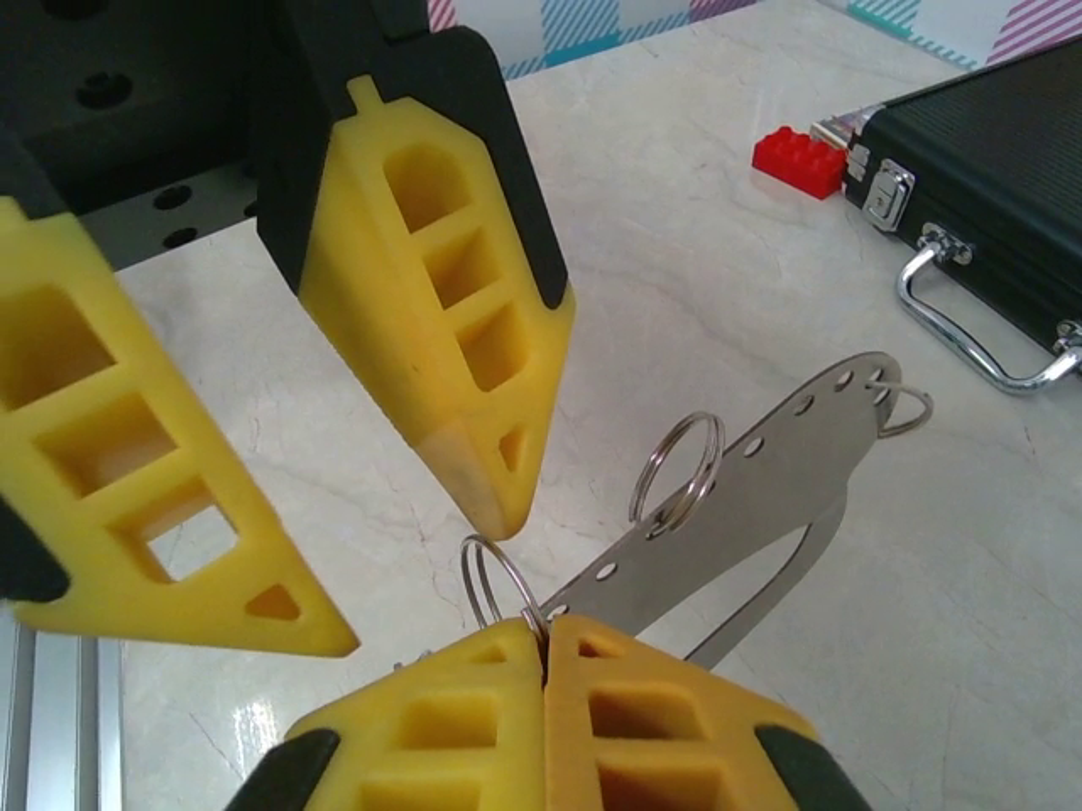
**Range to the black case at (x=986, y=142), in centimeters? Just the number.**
37.8

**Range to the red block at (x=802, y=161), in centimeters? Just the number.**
46.7

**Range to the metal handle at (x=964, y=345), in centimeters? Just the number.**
35.9

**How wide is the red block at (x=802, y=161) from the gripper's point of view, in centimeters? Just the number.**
3.8

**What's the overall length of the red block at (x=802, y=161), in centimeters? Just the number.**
6.5

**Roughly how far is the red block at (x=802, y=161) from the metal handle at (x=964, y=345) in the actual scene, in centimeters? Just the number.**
18.3

